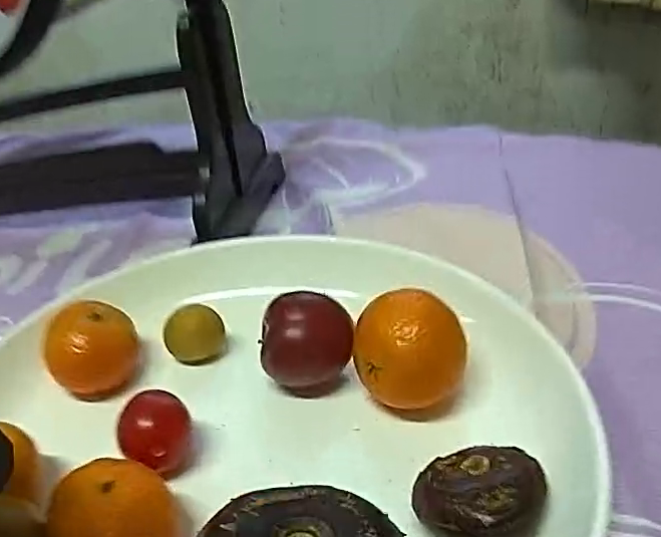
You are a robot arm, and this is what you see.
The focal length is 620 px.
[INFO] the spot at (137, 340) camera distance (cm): 28.1
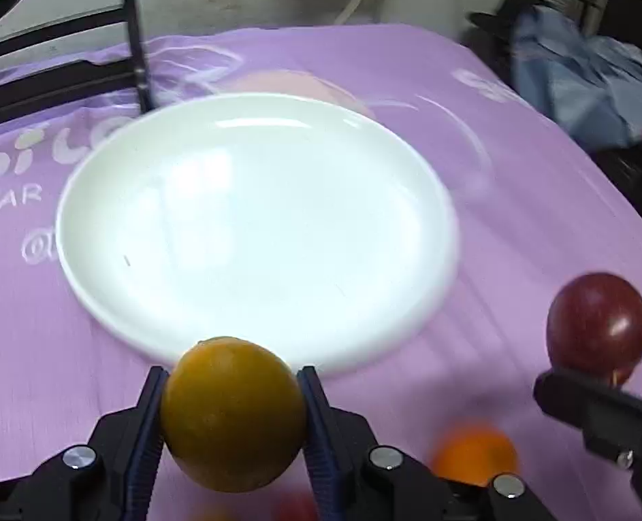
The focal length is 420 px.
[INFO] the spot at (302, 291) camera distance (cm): 24.6
